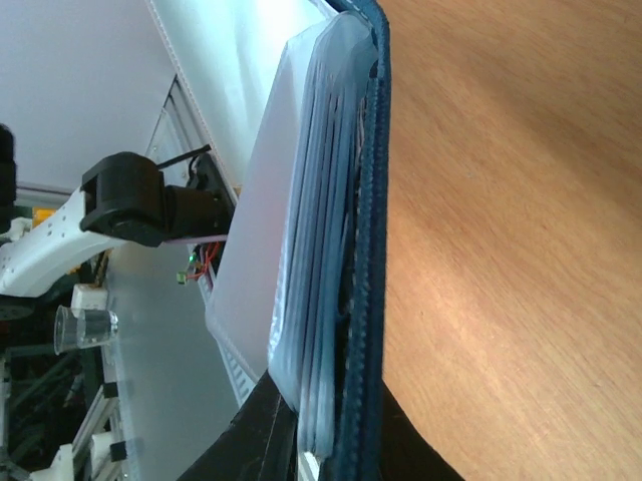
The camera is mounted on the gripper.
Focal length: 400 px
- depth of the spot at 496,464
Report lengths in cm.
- 22.4 centimetres
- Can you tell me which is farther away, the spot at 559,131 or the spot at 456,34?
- The spot at 456,34
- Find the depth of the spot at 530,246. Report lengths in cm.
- 22.1 centimetres
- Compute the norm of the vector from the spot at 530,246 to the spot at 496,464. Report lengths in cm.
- 12.7 centimetres
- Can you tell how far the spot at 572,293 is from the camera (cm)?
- 20.3 centimetres
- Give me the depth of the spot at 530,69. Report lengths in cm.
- 22.9 centimetres
